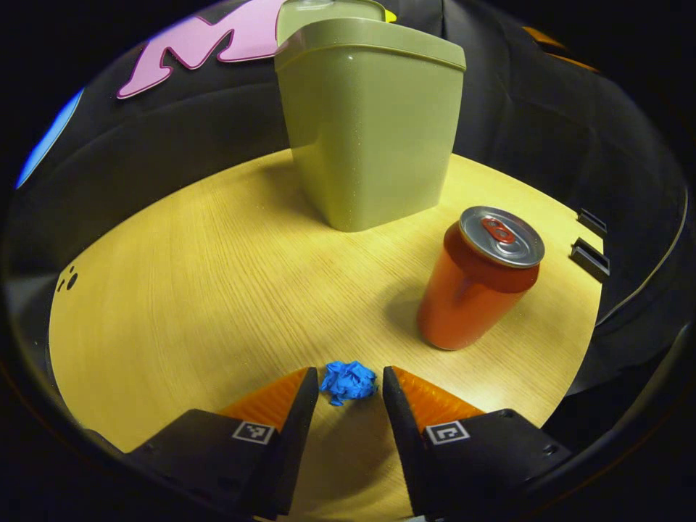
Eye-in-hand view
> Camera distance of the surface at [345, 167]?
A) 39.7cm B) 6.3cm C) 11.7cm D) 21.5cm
D) 21.5cm
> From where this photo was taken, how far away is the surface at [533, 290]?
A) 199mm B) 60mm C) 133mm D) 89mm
A) 199mm
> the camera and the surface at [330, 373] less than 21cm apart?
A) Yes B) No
A) Yes
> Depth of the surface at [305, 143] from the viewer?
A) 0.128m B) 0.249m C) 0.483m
B) 0.249m
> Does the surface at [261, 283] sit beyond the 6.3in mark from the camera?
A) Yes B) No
A) Yes
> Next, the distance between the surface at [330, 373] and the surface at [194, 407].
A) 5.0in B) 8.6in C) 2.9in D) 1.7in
A) 5.0in
